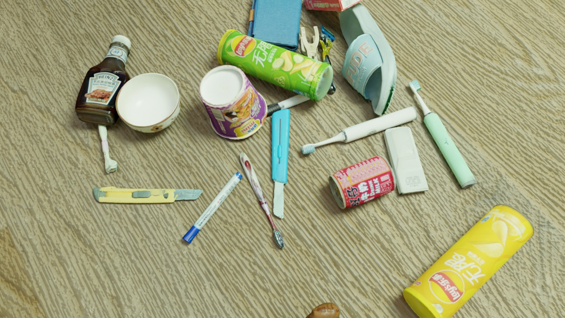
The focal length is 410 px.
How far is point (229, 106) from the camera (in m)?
0.666
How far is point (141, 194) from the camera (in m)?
0.697
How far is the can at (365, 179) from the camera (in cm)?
67.3
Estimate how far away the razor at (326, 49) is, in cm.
79.8
